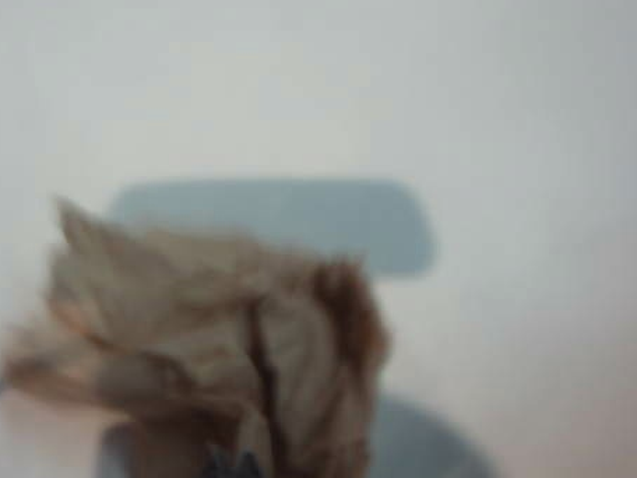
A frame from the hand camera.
How far does the camera sit from the wad at (204, 368) (cm)? 13.2
depth of the spot at (257, 53)
(in cm) 18.0
How much distance lies between the spot at (331, 450) and the wad at (204, 368), point to point (cm)? 3.1
Based on this photo, what's the distance between the spot at (76, 42) and the spot at (605, 222) (cm)? 15.4
how far past the spot at (331, 450) is the spot at (44, 71), depth-wise
(in cm) 4.7
At what distance from the camera does the spot at (76, 42) appear (cm)? 18.2
